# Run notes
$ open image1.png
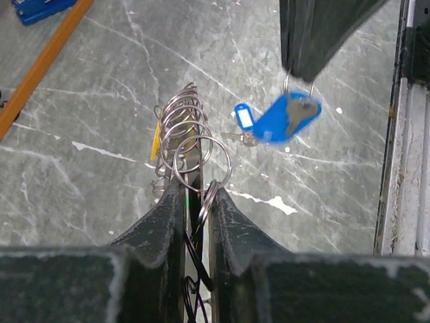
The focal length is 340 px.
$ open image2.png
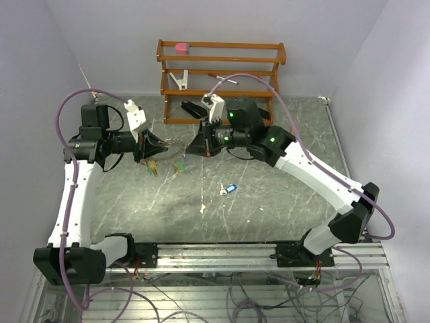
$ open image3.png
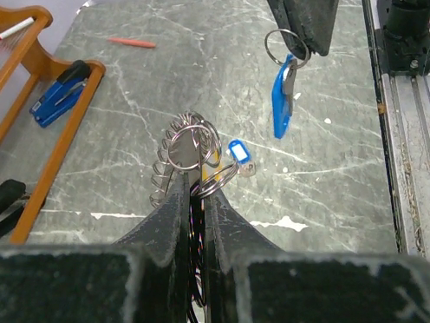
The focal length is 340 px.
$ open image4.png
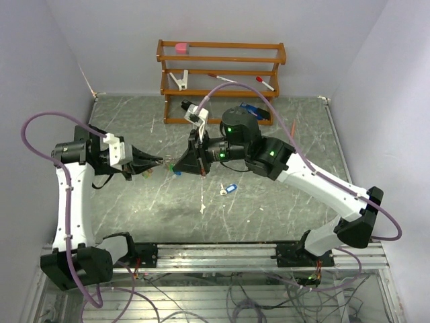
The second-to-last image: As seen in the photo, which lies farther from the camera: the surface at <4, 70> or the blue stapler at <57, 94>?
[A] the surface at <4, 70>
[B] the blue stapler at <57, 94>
B
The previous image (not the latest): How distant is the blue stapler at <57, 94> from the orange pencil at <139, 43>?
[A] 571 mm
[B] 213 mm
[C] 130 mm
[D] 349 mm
B
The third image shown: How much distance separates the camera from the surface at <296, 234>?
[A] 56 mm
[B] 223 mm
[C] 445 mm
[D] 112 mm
C
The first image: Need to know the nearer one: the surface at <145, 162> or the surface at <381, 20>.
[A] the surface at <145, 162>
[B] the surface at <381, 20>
A
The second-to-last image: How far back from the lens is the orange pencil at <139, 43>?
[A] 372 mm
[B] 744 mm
B
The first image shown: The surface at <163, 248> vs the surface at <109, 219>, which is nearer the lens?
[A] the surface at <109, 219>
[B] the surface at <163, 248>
B
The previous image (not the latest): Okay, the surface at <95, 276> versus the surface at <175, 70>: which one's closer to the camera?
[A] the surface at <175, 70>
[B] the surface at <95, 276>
B
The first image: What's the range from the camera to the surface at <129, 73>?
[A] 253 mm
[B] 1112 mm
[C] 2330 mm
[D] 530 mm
D
